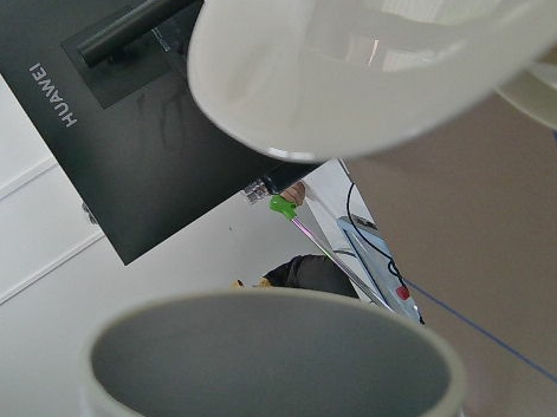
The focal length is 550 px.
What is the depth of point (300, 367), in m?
0.156
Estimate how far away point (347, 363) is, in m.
0.154
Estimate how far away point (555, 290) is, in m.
0.501
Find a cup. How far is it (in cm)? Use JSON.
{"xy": [276, 383], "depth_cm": 15.5}
